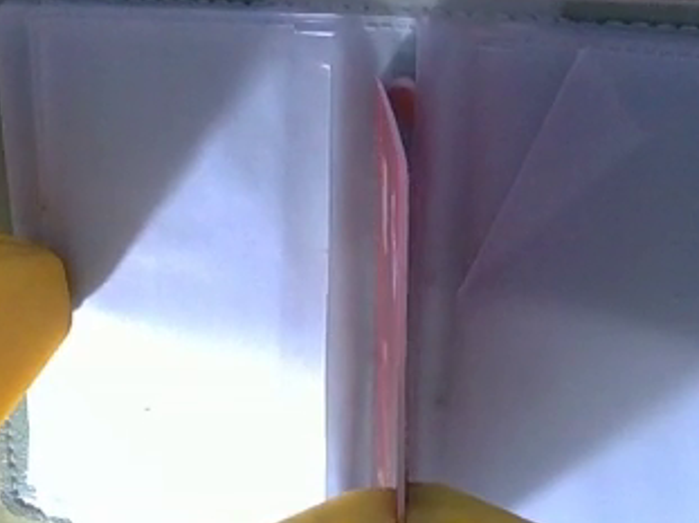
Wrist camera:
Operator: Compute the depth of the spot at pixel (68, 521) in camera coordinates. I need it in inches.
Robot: 7.0 in.
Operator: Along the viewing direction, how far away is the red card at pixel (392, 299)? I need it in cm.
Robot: 12.5 cm.
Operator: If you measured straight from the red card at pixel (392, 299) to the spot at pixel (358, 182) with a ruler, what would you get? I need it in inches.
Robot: 0.7 in.
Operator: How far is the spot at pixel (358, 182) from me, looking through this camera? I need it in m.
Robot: 0.127 m.
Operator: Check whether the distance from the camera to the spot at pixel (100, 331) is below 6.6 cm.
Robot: No.
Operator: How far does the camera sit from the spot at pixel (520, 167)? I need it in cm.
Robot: 11.9 cm.
